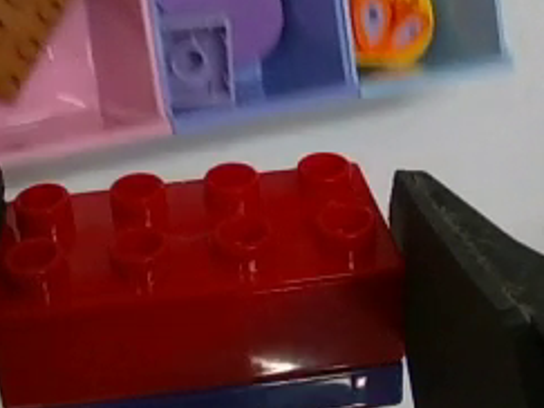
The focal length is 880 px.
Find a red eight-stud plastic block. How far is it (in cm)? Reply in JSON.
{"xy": [142, 288], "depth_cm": 13.1}
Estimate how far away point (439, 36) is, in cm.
39.3
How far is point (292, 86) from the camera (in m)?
0.36
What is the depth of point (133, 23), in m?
0.31
